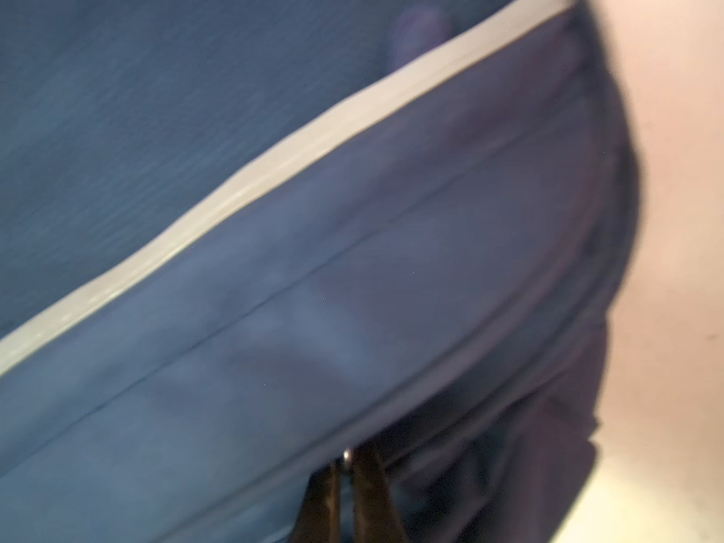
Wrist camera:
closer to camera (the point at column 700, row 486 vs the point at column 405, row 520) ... point at column 405, row 520
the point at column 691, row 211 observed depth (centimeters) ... 16.7
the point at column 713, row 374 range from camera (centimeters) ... 15.5
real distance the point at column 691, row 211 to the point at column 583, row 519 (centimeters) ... 16.0
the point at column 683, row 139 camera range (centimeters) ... 17.2
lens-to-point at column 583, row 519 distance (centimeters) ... 15.3
